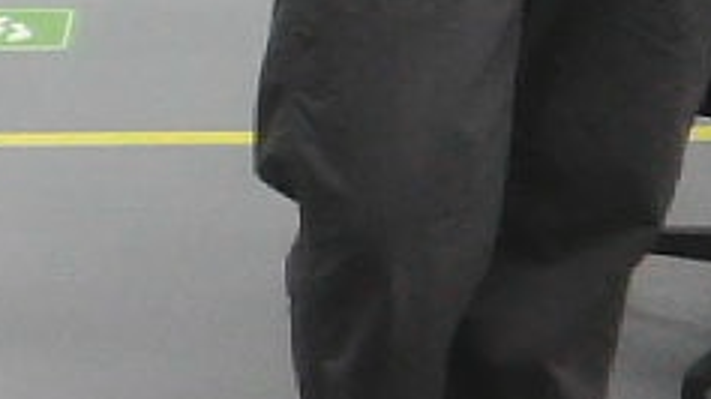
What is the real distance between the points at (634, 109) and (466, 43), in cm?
17.3
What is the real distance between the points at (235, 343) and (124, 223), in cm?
37.5
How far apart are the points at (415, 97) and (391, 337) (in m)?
0.19
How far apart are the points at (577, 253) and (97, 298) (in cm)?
95.2
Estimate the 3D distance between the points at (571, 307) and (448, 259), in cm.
15.0
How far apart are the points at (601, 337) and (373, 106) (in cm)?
34.9
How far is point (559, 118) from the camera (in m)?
1.14
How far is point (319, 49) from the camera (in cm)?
104.4
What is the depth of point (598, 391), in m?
1.22
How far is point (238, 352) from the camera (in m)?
1.90
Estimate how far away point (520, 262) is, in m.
1.22
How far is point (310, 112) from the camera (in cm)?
106.8
